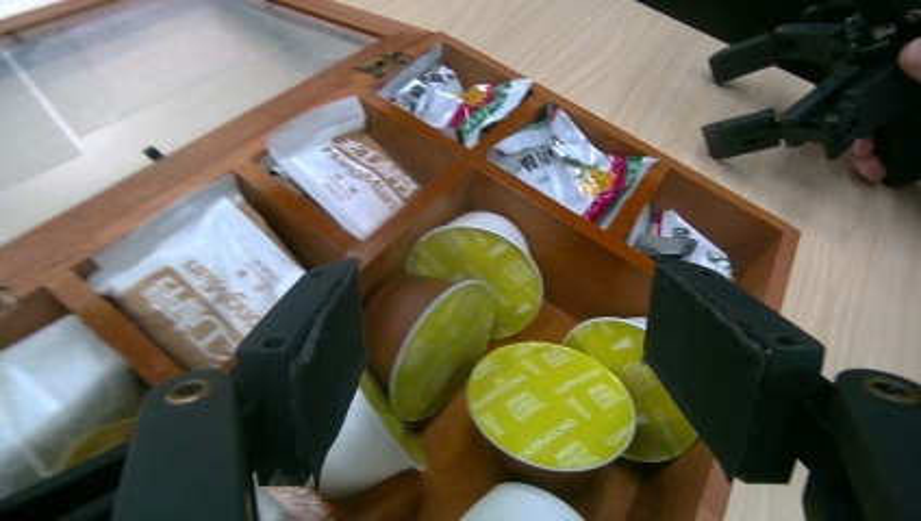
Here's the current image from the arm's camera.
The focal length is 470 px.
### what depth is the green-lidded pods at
150 mm

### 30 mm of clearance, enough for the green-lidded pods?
no

